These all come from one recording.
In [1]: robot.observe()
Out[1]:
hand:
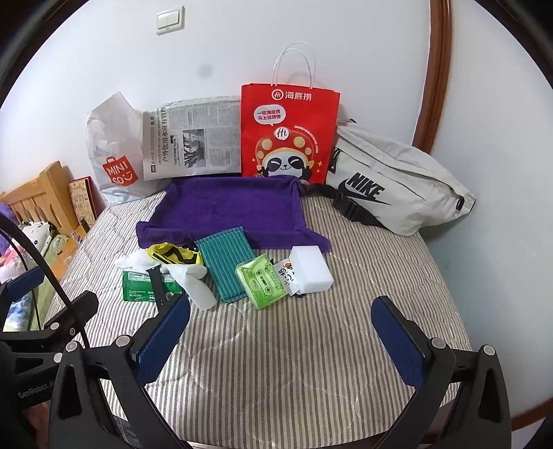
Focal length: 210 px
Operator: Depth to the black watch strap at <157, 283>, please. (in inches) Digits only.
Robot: 11.8
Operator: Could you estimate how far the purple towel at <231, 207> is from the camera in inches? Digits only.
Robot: 19.4
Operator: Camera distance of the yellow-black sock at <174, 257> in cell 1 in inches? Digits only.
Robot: 13.3
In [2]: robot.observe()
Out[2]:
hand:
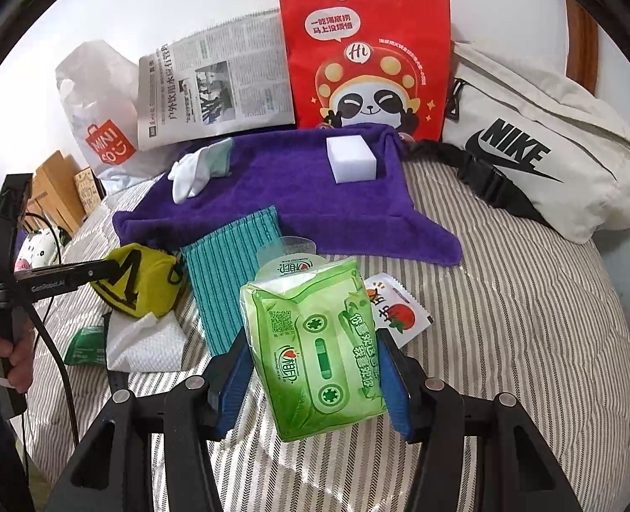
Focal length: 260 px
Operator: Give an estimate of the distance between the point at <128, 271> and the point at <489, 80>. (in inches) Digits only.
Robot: 19.1
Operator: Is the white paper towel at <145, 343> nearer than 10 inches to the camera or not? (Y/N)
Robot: Y.
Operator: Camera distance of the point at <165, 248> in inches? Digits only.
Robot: 10.6
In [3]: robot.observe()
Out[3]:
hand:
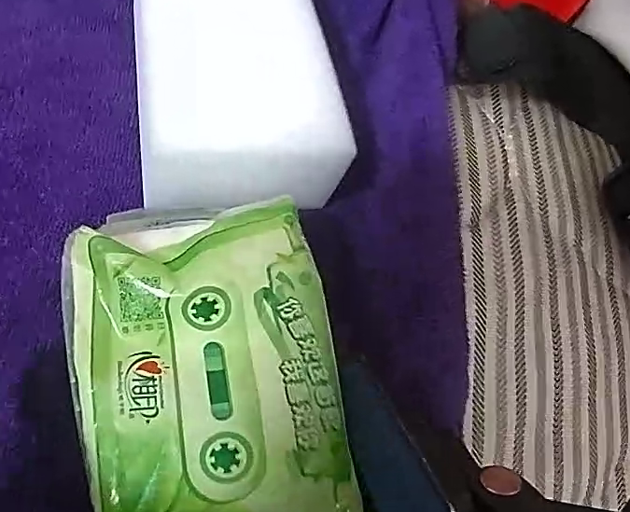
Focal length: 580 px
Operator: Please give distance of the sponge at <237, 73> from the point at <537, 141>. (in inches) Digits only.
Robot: 5.1
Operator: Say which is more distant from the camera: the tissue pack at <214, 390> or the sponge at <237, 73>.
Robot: sponge
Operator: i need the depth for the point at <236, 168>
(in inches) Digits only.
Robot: 5.1
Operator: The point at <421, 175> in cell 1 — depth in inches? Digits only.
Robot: 14.9
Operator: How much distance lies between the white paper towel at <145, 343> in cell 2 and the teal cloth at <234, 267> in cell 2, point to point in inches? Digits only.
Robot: 3.9
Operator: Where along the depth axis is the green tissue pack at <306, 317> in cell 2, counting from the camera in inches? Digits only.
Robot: 4.1
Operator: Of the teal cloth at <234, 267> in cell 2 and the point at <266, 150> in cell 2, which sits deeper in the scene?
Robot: point at <266, 150> in cell 2
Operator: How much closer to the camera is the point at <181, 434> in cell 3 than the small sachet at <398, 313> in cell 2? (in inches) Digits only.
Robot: 3.2
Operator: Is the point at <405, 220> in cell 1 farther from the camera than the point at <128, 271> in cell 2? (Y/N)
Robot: Y.
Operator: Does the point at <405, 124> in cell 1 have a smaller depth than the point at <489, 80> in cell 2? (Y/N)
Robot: N.
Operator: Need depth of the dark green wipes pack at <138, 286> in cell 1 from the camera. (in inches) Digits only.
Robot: 11.8
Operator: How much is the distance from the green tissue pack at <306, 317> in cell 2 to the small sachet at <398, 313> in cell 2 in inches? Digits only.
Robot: 4.1
